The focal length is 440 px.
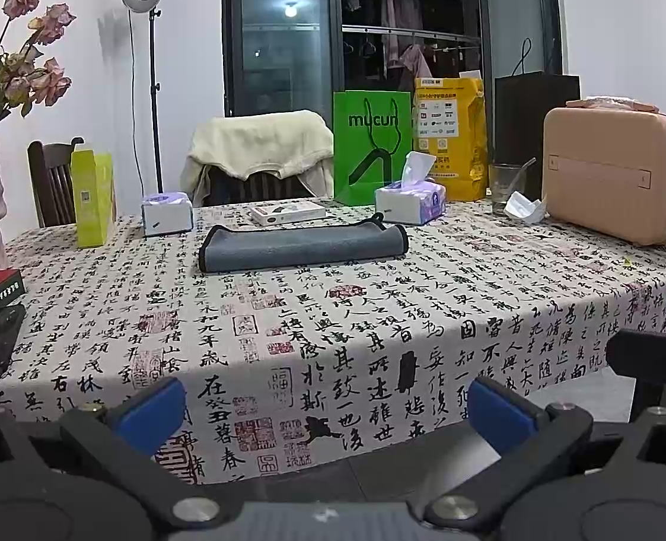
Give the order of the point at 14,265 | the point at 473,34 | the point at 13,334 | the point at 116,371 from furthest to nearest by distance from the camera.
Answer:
1. the point at 473,34
2. the point at 14,265
3. the point at 13,334
4. the point at 116,371

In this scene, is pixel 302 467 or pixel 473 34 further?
pixel 473 34

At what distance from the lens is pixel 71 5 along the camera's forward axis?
1189 mm

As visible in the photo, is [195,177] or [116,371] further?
[195,177]

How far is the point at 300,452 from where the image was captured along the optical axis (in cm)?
39.2

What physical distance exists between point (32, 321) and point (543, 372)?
597mm

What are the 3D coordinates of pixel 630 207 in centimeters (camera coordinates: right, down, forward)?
(50.8, -10.8, 63.0)

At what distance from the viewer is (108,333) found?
1.335 feet

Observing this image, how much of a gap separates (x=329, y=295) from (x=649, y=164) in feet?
1.848

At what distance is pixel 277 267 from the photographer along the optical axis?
592 mm

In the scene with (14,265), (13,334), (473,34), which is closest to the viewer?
(13,334)

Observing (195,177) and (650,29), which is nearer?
(195,177)

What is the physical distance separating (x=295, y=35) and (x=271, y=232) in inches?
79.37

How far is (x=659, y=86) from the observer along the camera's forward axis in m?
2.361

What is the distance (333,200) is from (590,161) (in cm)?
61.0

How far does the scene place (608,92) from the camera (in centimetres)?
258.3

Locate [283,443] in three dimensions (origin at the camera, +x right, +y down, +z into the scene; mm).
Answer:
(-45, 160, 389)

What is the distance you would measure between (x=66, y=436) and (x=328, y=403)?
33.0 centimetres

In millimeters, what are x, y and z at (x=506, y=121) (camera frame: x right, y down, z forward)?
(442, -379, 1027)

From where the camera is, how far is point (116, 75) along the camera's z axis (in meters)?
1.774

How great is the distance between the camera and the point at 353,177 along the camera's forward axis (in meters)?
1.003

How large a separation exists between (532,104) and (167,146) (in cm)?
171.0

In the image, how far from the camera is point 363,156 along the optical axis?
99.2cm
